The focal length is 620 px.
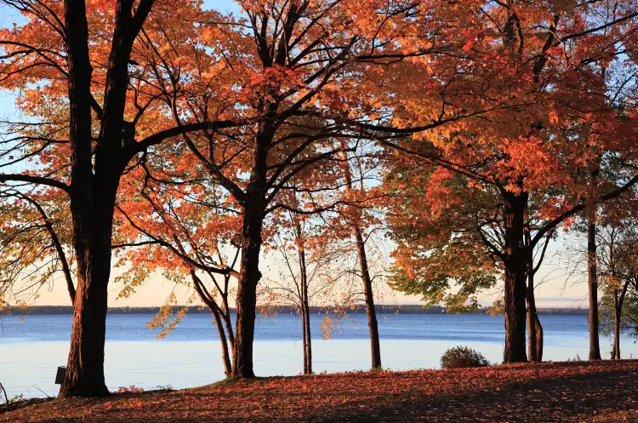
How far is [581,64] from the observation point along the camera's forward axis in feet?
54.2

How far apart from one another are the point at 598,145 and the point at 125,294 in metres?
17.0

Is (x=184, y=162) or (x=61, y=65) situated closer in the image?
(x=61, y=65)

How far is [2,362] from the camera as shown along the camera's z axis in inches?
1828

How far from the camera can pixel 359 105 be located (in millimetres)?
13211

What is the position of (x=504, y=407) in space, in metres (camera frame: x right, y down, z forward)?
(2.98, 3.15, 9.93)

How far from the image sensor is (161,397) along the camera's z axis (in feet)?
37.7

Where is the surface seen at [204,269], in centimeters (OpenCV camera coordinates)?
(-281, 142, 1515)

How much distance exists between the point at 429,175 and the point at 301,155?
6.16 meters

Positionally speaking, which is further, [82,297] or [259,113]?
[259,113]

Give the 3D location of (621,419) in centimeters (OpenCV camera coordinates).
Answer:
(426, 293, 869)

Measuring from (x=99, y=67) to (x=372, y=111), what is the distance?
665 cm

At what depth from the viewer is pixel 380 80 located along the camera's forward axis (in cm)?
1259

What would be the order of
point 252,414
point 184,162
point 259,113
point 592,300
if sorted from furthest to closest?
point 592,300, point 184,162, point 259,113, point 252,414

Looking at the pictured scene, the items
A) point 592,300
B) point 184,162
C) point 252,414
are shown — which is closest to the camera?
point 252,414

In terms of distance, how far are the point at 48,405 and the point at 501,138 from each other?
10354mm

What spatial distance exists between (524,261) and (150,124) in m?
11.8

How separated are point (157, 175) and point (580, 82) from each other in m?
11.5

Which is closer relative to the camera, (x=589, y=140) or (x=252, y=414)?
(x=252, y=414)

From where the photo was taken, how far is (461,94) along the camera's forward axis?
1259 cm

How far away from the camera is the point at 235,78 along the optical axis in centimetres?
1323

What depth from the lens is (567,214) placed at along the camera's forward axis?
18062mm

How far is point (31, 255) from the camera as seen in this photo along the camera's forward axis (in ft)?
64.7
